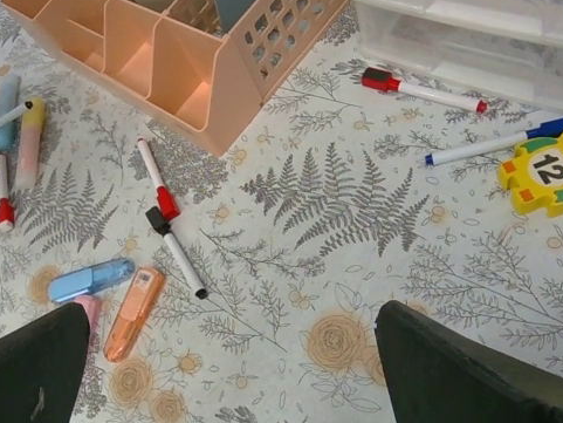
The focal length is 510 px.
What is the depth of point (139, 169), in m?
0.511
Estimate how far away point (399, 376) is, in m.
0.130
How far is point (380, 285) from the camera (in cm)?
37.3
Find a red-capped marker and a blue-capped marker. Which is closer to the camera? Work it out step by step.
Red-capped marker: pixel (376, 80), depth ~ 43.3 cm
Blue-capped marker: pixel (551, 128), depth ~ 35.9 cm
Depths: 35.9 < 43.3
Closer: blue-capped marker
